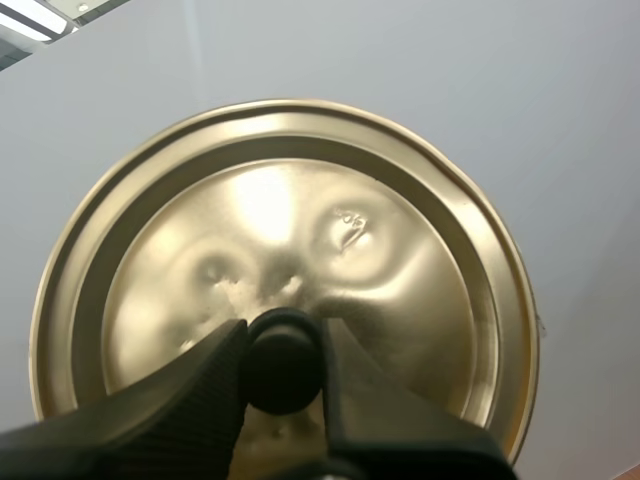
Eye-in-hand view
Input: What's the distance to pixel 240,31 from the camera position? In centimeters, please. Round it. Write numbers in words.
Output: thirty-nine centimetres
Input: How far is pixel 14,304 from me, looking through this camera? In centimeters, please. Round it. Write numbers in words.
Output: forty-three centimetres
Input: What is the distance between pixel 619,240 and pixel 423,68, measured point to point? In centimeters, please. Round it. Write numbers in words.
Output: thirty centimetres
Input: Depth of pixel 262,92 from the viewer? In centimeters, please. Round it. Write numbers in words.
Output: forty centimetres
